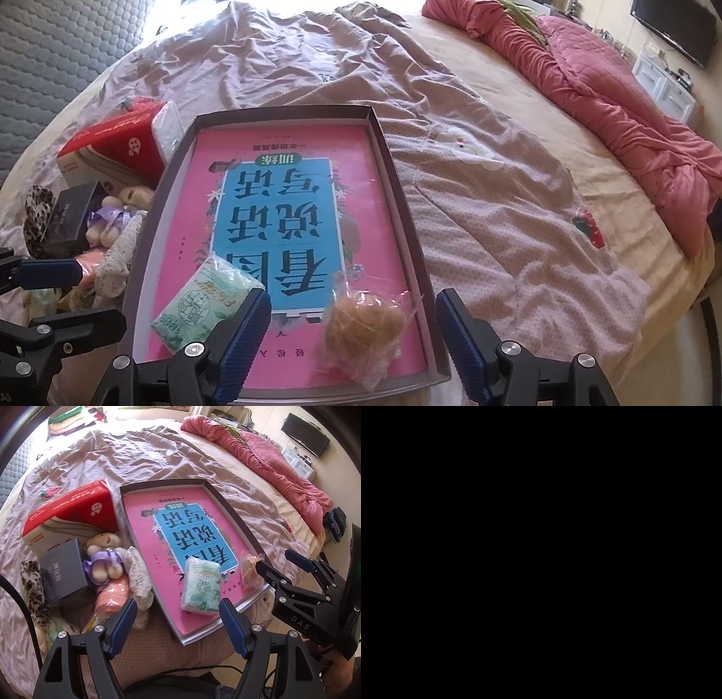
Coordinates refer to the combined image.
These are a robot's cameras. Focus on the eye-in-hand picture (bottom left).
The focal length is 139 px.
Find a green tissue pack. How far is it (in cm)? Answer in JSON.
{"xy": [201, 586], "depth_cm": 18.2}
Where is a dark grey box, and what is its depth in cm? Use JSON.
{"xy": [63, 573], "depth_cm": 12.8}
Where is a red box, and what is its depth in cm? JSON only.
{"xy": [74, 505], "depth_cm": 14.9}
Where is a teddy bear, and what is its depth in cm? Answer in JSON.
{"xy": [105, 555], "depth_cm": 15.6}
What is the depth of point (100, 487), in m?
0.171
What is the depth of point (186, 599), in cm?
17.4
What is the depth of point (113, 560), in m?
0.156
